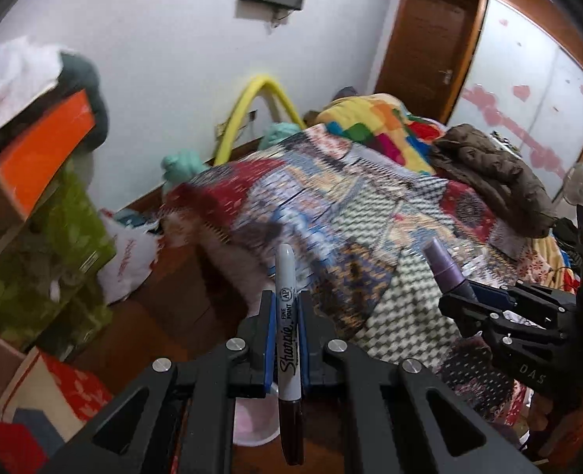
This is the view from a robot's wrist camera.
the point at (283, 117) z distance from camera (metres): 1.534
the point at (423, 54) z-depth (metres): 1.798
nearer item, the point at (299, 157) vs the point at (276, 216): point at (276, 216)
shallower of the point at (219, 73) and the point at (263, 414): point at (263, 414)
the point at (333, 177) observed depth (metres): 0.566
straight-line distance the point at (276, 216) to the point at (263, 414) (metres): 0.554
direct distance the point at (219, 73)–the point at (283, 117) (metres): 0.679
